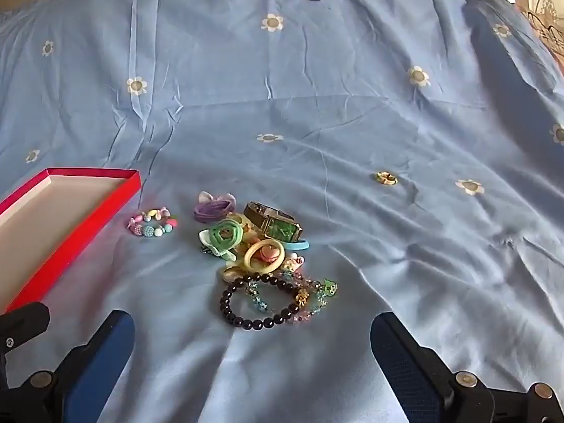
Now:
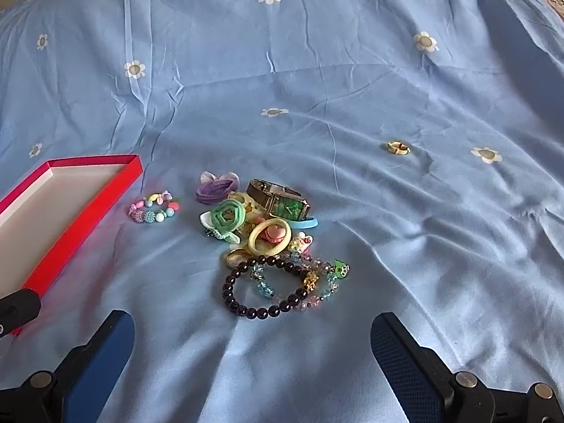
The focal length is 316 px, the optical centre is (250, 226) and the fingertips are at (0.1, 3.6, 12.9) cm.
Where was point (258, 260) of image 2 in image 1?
[253, 277]
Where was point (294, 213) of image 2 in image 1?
[287, 235]
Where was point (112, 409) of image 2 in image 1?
[112, 410]
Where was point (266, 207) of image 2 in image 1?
[262, 229]
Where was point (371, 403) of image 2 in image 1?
[357, 405]
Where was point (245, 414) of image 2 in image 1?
[242, 415]
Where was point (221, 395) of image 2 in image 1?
[219, 398]
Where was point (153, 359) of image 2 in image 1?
[152, 364]
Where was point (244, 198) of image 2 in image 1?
[241, 219]
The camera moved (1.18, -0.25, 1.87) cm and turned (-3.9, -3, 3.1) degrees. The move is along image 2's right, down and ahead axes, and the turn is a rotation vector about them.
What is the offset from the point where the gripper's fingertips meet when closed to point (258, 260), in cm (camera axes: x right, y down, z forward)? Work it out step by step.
Same point in image 1: (253, 277)
Lens distortion: small
Without the rotation = (253, 277) rotated by (3.9, 3, -3.1) degrees = (272, 255)
Shift in x = 272 - 258 = 14 px
Pixels from centre = 272 - 250 = 22 px
Depth = (focal length * move right - pixels from centre * move ahead) / shift = (316 * 1.18 - 22 * 1.87) / 14 = (372.88 - 41.14) / 14 = 331.74 / 14 = 23.7 cm
Right of the camera = (x - centre x) * depth / focal length = (258 - 250) * 23.7 / 316 = 0.6 cm
Down from the camera = (y - centre y) * depth / focal length = (260 - 226) * 23.7 / 316 = 2.5 cm
Offset = (right, down, depth) - fingertips = (0.6, 2.5, 23.7) - (0.1, 3.6, 12.9) = (0.5, -1.1, 10.8) cm
Would the fingertips close on that exact spot? no
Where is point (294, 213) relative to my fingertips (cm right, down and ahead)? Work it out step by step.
Same point in image 1: (287, 235)
Lens distortion: small
Without the rotation = (287, 235) rotated by (3.9, 3, -3.1) degrees = (304, 211)
Shift in x = 304 - 294 = 10 px
Pixels from centre = 304 - 250 = 54 px
Depth = (focal length * move right - pixels from centre * move ahead) / shift = (316 * 1.18 - 54 * 1.87) / 10 = (372.88 - 100.98) / 10 = 271.9 / 10 = 27.2 cm
Right of the camera = (x - centre x) * depth / focal length = (294 - 250) * 27.2 / 316 = 3.8 cm
Down from the camera = (y - centre y) * depth / focal length = (213 - 226) * 27.2 / 316 = -1.1 cm
Offset = (right, down, depth) - fingertips = (3.8, -1.1, 27.2) - (0.1, 3.6, 12.9) = (3.7, -4.7, 14.3) cm
Would the fingertips close on that exact spot? no
